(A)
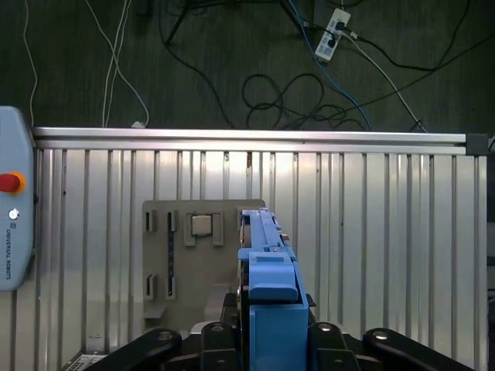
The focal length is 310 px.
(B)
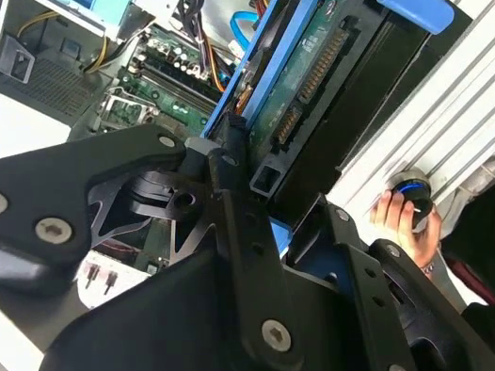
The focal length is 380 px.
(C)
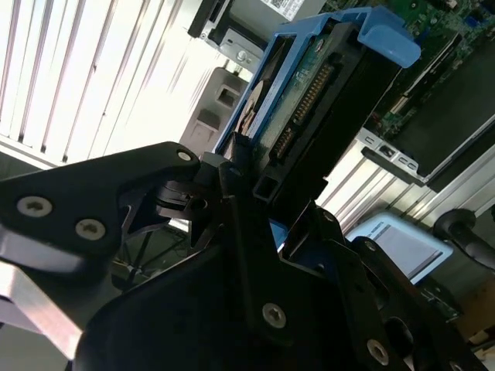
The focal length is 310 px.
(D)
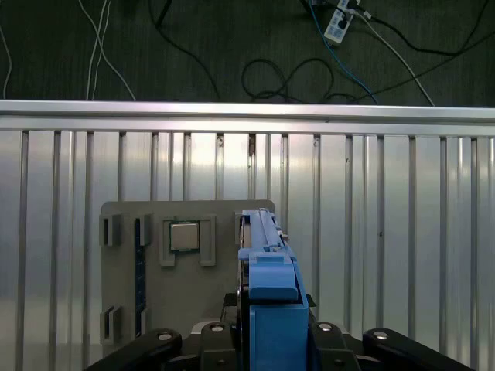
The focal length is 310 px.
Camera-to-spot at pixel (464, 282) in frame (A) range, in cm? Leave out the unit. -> 53
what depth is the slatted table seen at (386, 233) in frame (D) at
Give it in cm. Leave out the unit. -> 38
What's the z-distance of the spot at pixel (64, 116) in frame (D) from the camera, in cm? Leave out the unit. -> 38
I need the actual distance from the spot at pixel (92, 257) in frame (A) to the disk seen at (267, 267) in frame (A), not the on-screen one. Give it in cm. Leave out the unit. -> 49
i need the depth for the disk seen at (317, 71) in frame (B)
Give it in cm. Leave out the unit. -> 11
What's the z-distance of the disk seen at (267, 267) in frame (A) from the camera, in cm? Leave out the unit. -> 12
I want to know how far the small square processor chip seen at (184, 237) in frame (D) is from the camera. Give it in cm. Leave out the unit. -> 36
